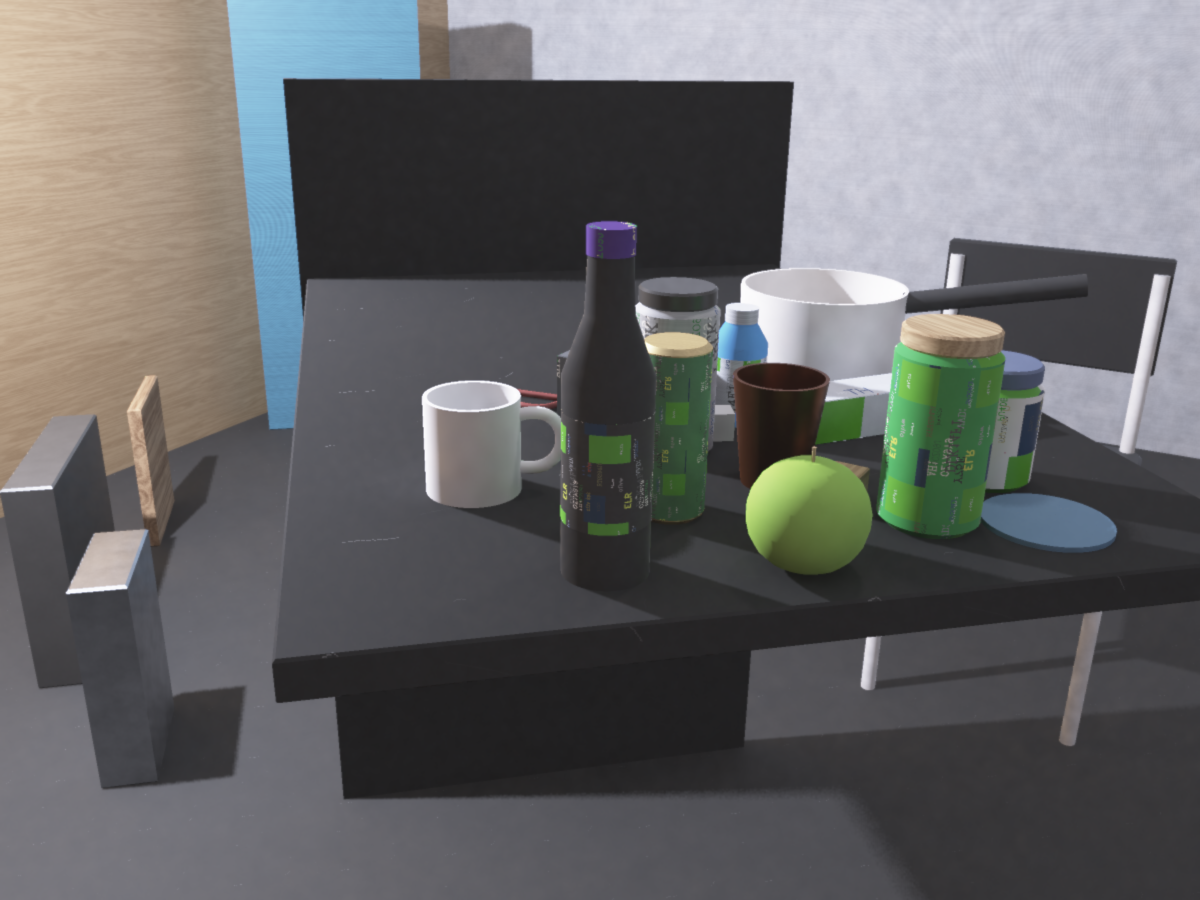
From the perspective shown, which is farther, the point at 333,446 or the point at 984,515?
the point at 333,446

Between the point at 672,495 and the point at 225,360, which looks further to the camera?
the point at 225,360

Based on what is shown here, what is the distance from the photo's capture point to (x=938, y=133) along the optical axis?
11.552 feet

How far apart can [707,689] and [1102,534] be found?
49.02 inches

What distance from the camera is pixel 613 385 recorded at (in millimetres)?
663

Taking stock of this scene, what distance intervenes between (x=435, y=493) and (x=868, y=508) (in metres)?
0.326

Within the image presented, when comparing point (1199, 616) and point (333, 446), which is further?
point (1199, 616)

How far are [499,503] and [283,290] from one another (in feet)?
9.157

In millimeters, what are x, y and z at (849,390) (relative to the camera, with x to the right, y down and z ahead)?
(224, -53, 985)

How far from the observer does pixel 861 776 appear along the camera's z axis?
6.440 ft

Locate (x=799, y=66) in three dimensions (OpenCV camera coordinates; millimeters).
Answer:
(666, -1280, 3659)

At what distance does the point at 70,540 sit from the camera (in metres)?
2.139

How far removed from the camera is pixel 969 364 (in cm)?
74.1

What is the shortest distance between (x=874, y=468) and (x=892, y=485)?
12.7 cm

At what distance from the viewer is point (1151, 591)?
2.492ft

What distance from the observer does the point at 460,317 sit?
1.368 metres

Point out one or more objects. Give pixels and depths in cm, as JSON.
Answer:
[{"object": "pot", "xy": [866, 326], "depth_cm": 107.1}, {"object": "cup", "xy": [776, 414], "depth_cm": 83.2}]

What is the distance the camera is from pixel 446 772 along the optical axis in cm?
191.0
